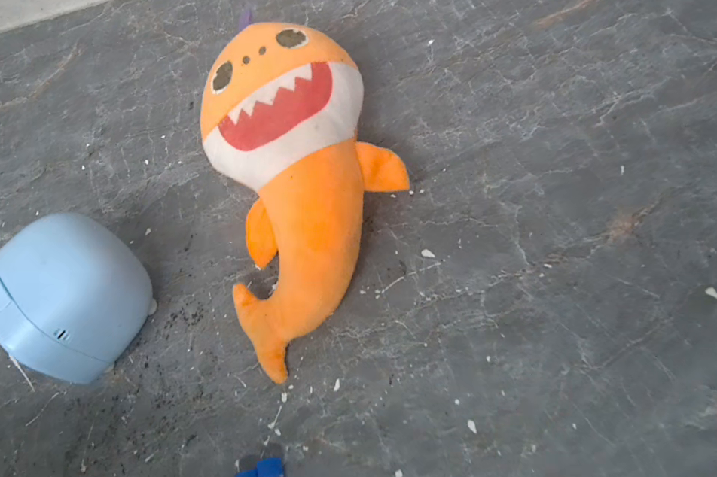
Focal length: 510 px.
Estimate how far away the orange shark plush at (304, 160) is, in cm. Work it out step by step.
Physical size: about 18.6 cm
Edge pixels: (278, 23), (334, 309)
Apparent size = sqrt((334 - 278)^2 + (309 - 23)^2) = 291 px
Distance = focal length * physical size / apparent size = 510 * 18.6 / 291 = 32.6 cm
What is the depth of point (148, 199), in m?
0.445
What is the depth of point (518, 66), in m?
0.385
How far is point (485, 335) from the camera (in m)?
0.314
